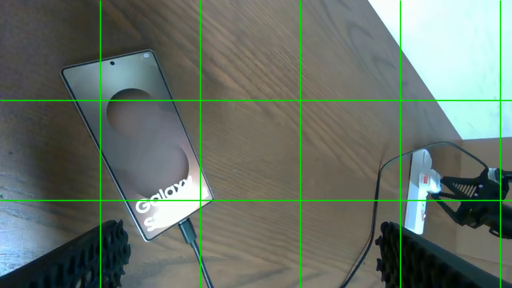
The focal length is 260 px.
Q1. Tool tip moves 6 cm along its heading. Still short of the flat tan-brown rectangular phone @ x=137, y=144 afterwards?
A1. Yes.

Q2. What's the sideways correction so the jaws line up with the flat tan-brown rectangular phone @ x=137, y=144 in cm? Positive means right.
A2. -11.1

